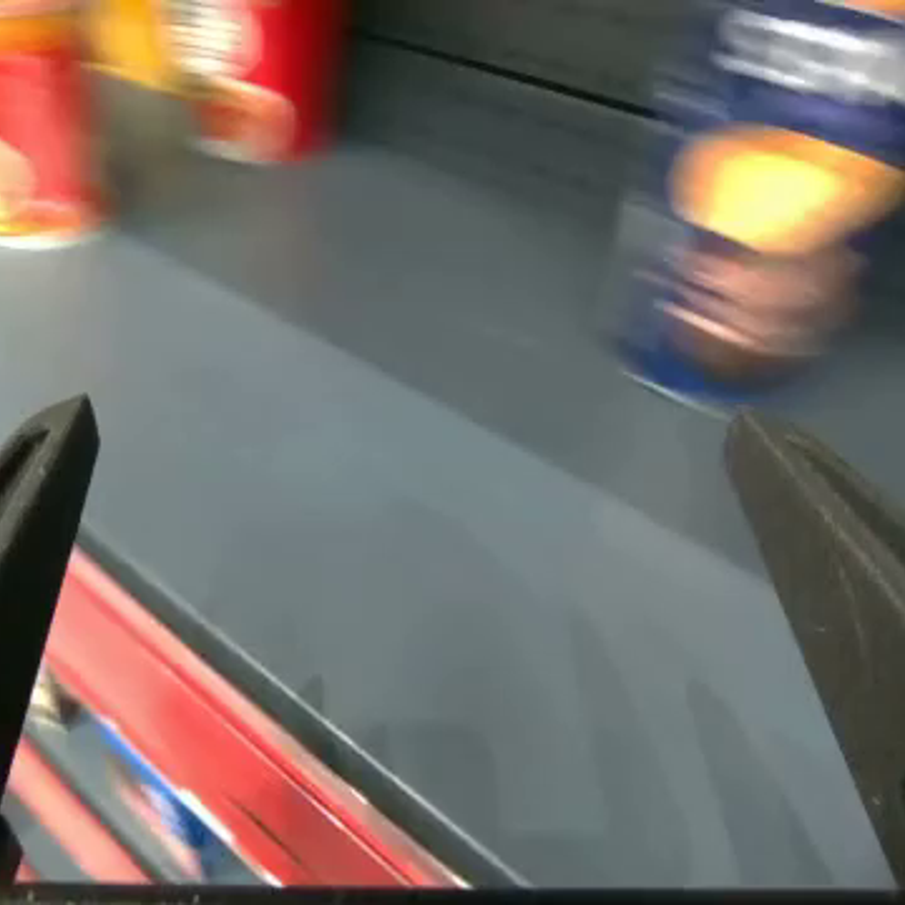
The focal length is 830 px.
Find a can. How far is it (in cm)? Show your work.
Location: (252, 46)
Edge pixels: (184, 81), (335, 81)
Size in pixels = 335 - 184 = 151 px
Physical size ≈ 8.1 cm
Distance from the camera = focal length * physical size / size in pixels = 830 * 8.1 / 151 = 44.5 cm
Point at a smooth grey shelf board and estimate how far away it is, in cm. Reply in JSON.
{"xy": [403, 488], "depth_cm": 28.6}
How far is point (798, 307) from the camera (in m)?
0.31
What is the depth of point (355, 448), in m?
0.30
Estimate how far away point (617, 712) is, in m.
0.23
